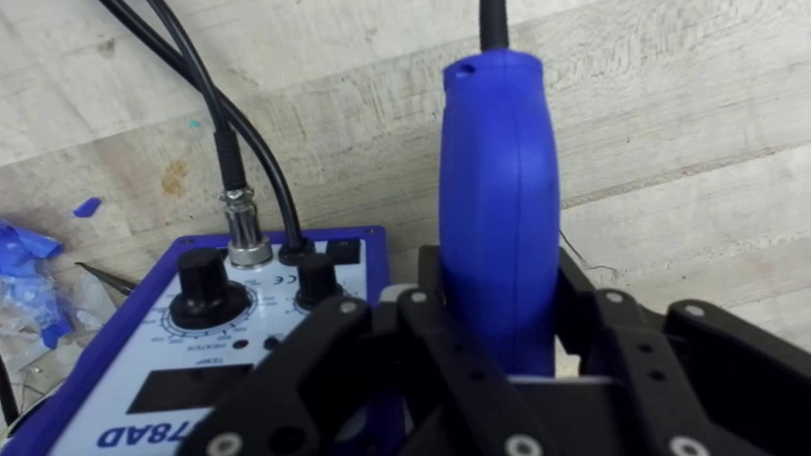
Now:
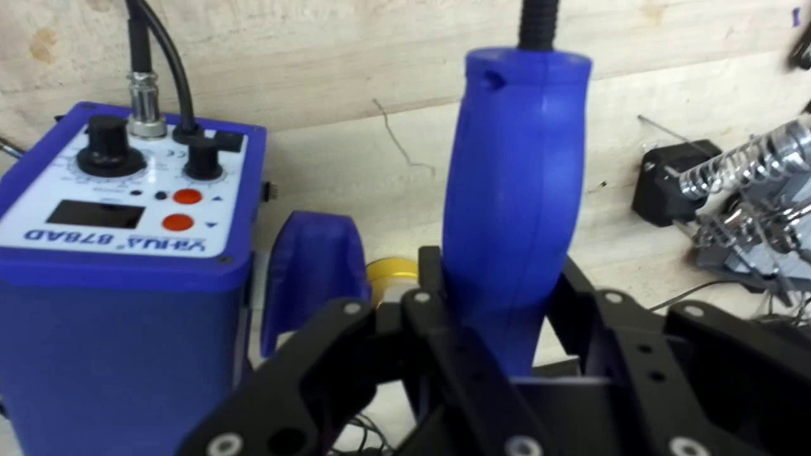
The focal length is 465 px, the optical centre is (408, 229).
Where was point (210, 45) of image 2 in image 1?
[350, 156]
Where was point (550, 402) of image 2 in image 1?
on the gripper
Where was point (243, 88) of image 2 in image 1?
[386, 200]
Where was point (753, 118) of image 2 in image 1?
out of view
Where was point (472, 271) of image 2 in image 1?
moved
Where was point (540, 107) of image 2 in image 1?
moved
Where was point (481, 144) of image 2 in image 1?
moved
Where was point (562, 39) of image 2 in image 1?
[784, 94]
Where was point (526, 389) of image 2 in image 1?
on the gripper
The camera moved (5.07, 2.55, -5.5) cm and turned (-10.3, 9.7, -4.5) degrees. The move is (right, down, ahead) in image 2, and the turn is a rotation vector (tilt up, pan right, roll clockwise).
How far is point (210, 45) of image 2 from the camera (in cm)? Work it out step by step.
Match in image 1: (350, 156)
Lens distortion: small
Without the rotation = (350, 156) rotated by (10.3, -9.7, 4.5) degrees = (273, 54)
Shift in x = 273 - 210 = 63 px
Pixels from centre = 273 - 408 = -135 px
Depth = (focal length * move right - pixels from centre * move ahead) / shift = (465 * 5.07 - (-135) * (-5.5)) / 63 = (2357.55 - 742.5) / 63 = 1615.05 / 63 = 25.6 cm
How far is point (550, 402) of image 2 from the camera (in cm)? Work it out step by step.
Match in image 1: it moves with the camera, so can't triangulate
Estimated depth ≈ 9.1 cm
